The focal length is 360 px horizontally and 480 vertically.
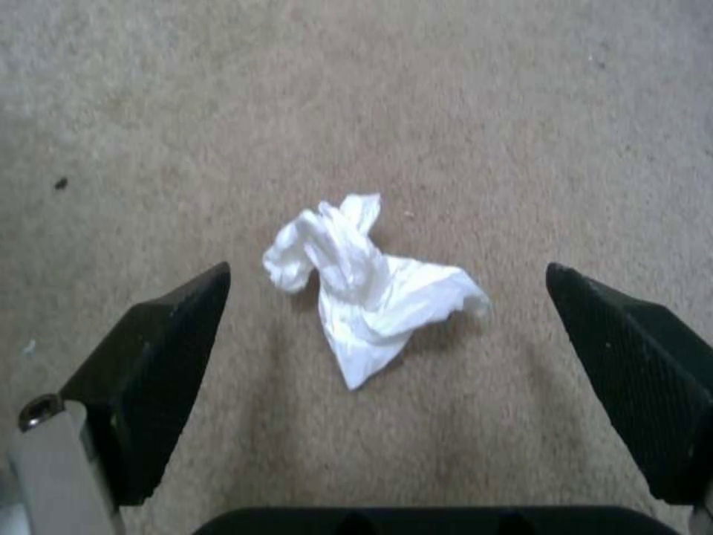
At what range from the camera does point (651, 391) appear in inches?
3.21
